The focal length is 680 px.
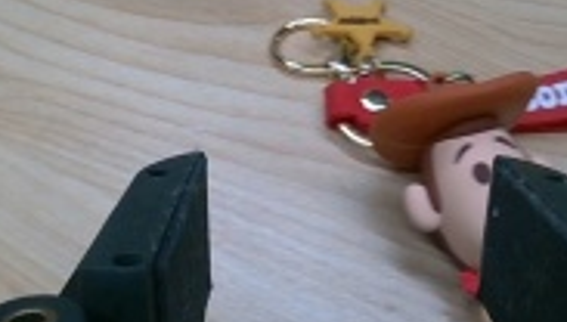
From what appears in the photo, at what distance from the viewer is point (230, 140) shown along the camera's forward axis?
0.183 metres

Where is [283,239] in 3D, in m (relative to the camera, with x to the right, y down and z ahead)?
(0.000, 0.019, 0.163)

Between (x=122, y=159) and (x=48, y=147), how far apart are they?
0.071 feet

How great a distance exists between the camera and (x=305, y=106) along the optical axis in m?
0.190

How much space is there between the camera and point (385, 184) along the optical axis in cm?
17.2

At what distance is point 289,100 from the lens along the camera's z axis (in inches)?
7.52

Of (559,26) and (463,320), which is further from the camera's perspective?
(559,26)

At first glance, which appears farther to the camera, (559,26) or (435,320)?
(559,26)

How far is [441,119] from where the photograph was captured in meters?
0.150

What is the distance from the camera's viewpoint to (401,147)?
15.8 cm

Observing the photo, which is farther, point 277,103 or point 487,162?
point 277,103

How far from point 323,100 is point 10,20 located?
4.13 inches

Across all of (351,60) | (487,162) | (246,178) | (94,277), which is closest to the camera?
(94,277)

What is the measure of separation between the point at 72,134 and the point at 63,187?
0.70 inches

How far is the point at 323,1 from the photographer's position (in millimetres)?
211

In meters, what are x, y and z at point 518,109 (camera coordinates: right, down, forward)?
(0.054, -0.012, 0.153)

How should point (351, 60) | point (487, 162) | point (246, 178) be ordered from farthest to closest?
point (351, 60), point (246, 178), point (487, 162)

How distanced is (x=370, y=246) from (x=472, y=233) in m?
0.028

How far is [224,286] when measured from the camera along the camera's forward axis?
0.156 metres

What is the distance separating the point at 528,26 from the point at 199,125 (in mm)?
105

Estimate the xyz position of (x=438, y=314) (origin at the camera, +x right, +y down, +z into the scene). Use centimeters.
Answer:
(3.5, 3.5, 15.0)

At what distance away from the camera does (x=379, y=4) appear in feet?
0.687

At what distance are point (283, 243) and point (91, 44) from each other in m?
0.092
